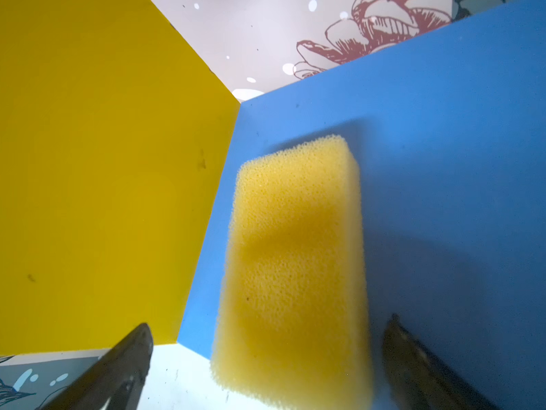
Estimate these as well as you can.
(1) What's the depth of pixel (507, 245) in this frame?
A. 31.2 cm
B. 16.8 cm
C. 9.1 cm
Solution: C
(2) Estimate the camera's range to pixel (128, 50).
A. 30.5 cm
B. 13.9 cm
Solution: B
(3) Kindly provide the distance between pixel (190, 320) and pixel (85, 238).
A. 8.5 cm
B. 16.5 cm
Solution: A
(4) Please tell me the depth of pixel (190, 320) as seen from the camera.
A. 16.3 cm
B. 29.8 cm
Solution: A
